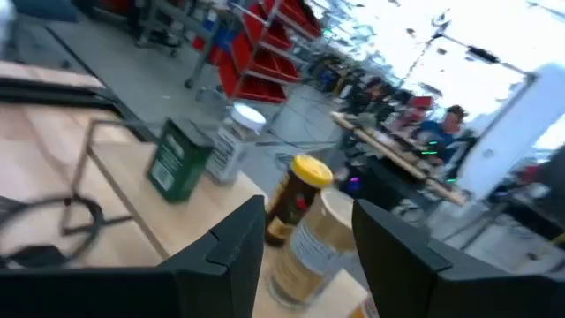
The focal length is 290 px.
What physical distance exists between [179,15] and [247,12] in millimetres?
1079

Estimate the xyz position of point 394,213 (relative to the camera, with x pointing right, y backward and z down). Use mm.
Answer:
(966, -2492, 457)

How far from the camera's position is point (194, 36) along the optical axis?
11.736 ft

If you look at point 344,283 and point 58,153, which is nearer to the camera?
point 344,283

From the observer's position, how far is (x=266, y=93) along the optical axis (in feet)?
11.51

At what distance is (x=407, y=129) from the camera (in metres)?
2.27

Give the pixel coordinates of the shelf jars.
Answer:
(296, 199)

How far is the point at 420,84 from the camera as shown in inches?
116.01

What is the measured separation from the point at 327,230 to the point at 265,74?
10.547 feet

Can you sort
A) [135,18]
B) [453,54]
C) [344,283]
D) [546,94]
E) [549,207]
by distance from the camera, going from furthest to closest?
[135,18] > [453,54] > [546,94] > [549,207] > [344,283]

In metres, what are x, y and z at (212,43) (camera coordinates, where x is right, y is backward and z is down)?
(-0.832, -3.303, -1.363)

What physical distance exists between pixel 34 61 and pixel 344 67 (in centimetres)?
312.3

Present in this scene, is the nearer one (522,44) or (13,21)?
(13,21)

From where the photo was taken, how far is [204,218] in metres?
0.33

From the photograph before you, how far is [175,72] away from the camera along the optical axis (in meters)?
3.65

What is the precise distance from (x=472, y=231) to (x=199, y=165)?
2.81m

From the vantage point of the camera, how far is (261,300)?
0.27 meters

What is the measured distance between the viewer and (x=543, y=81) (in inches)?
94.83
